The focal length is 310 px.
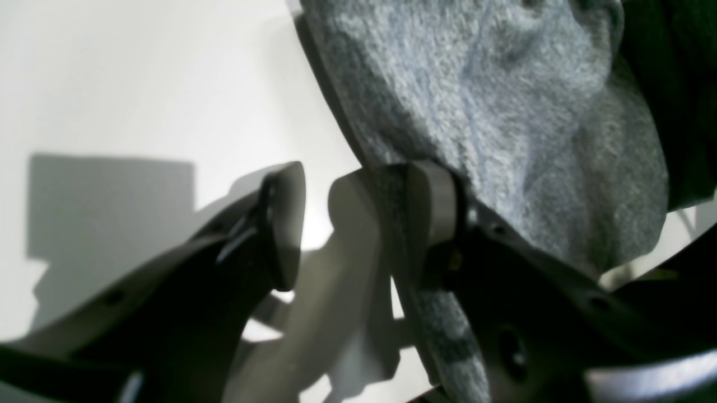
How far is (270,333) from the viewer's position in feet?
0.353

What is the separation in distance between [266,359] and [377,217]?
0.067 m

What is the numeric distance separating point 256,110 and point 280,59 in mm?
23

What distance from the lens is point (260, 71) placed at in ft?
0.377

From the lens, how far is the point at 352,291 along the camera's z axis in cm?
12.1

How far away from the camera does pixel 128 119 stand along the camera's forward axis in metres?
0.095

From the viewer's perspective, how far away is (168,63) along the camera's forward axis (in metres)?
0.102

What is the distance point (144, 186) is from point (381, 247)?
86 mm

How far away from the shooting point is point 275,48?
0.118 metres

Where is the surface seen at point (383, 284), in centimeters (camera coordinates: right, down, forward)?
(0.8, 3.3, 12.6)

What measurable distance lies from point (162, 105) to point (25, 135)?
1.41 inches

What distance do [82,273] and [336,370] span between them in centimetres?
8.8

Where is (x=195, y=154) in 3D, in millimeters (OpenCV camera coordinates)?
(-57, -17, 102)

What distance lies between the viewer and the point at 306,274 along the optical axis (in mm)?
115

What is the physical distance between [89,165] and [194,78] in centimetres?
4.2

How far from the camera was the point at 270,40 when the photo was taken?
11.7 cm

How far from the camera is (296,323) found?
11.2 cm

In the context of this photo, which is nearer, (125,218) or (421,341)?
(125,218)

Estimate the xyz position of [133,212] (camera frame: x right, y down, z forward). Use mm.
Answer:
(-71, 2, 93)
